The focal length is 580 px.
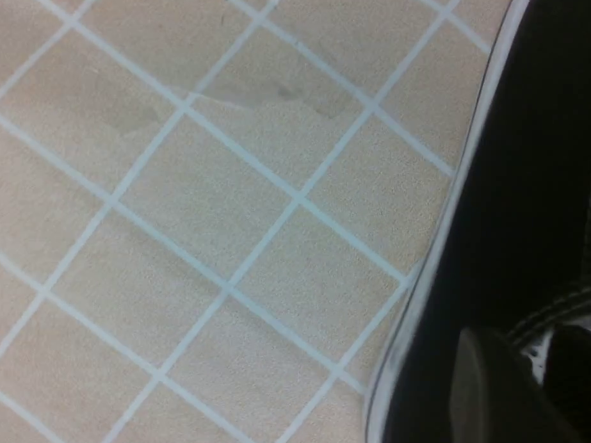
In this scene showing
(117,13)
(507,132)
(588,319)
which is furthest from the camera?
(117,13)

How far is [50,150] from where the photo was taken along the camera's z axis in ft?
0.645

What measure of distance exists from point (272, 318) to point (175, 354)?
3.6 cm

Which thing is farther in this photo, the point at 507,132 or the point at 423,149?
the point at 423,149

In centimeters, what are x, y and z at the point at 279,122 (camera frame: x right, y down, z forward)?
(-0.5, -3.4, 19.8)

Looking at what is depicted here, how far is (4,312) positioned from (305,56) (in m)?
0.135

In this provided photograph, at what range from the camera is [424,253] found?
20.0 cm

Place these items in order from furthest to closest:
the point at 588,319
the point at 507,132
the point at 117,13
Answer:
the point at 117,13 > the point at 507,132 > the point at 588,319

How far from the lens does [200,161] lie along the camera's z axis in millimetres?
197

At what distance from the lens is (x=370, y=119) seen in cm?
19.8

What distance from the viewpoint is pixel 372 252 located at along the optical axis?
20.0 centimetres

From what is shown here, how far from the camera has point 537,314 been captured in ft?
0.427

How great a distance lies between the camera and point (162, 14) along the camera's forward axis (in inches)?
7.70

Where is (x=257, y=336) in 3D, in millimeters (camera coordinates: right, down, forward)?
(-13, 40, 200)

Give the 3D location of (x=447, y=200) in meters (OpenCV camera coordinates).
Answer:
(0.052, -0.007, 0.199)

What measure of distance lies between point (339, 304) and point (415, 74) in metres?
0.083

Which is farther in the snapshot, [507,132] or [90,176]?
[90,176]

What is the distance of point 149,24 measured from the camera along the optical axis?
0.196 m

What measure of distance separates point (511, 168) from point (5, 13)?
16.8 centimetres

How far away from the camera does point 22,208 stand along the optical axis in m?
0.197

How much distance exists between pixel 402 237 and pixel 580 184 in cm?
7.2

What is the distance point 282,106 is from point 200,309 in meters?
0.075
